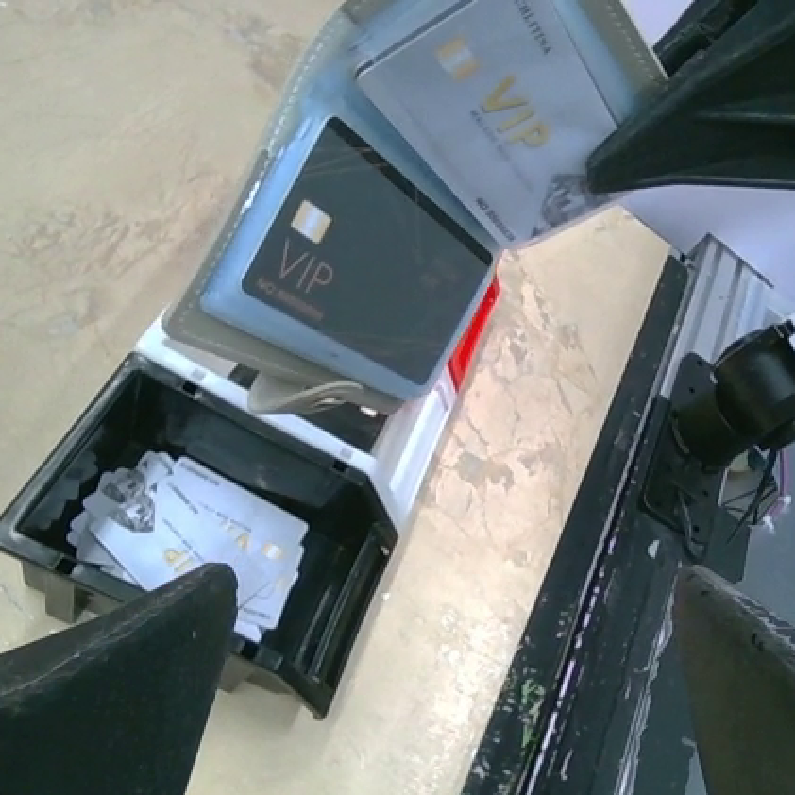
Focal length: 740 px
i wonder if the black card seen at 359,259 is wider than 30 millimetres yes
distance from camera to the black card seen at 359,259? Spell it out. two hundred twenty-one millimetres
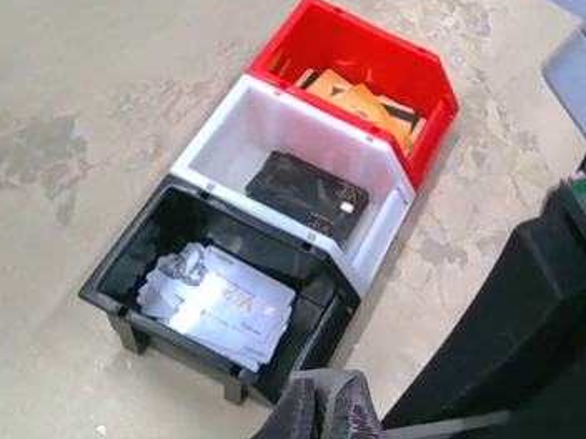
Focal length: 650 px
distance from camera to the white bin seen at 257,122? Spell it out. five hundred eighty-five millimetres
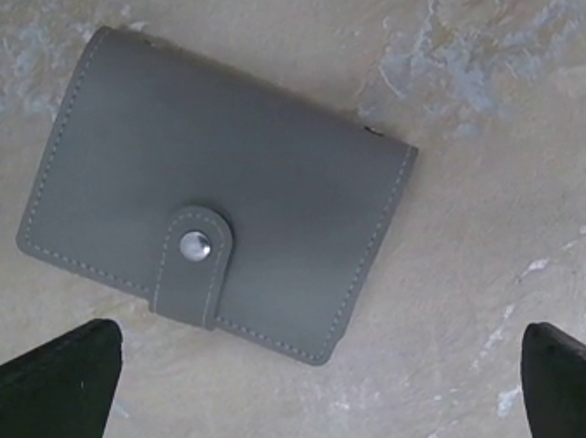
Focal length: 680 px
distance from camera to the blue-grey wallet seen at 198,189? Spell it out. two hundred three millimetres
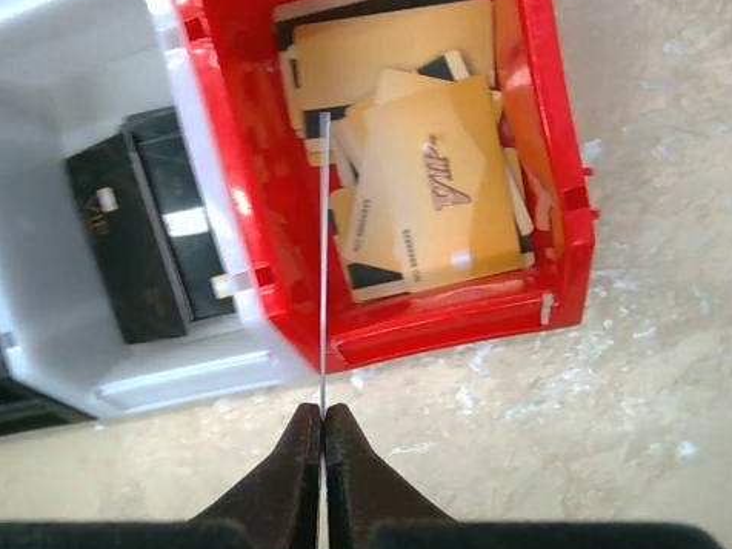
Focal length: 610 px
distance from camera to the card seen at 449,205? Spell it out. two hundred seventy-one millimetres
